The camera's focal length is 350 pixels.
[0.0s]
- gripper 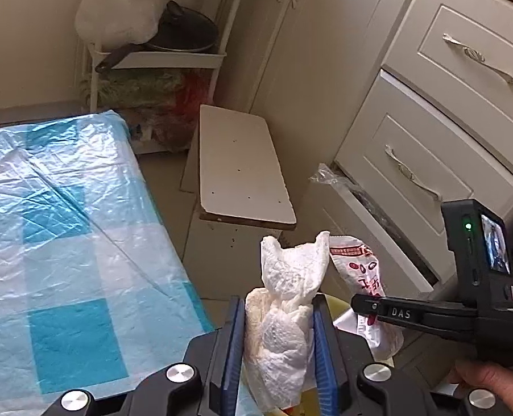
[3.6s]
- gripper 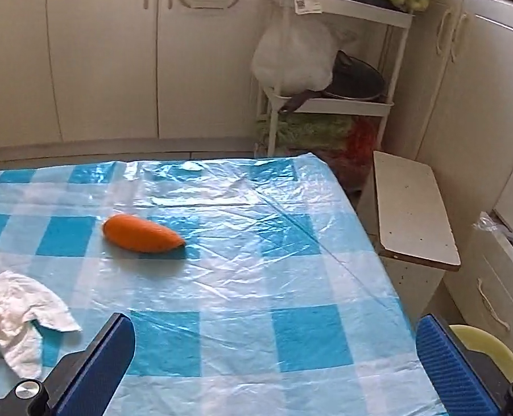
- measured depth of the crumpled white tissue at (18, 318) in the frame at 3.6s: 8.7 in
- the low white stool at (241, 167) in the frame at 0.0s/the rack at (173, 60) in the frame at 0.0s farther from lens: The rack
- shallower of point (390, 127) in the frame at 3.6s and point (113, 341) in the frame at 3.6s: Point (113, 341) in the frame at 3.6s
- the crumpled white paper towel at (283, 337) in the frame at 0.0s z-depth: 4.0 in
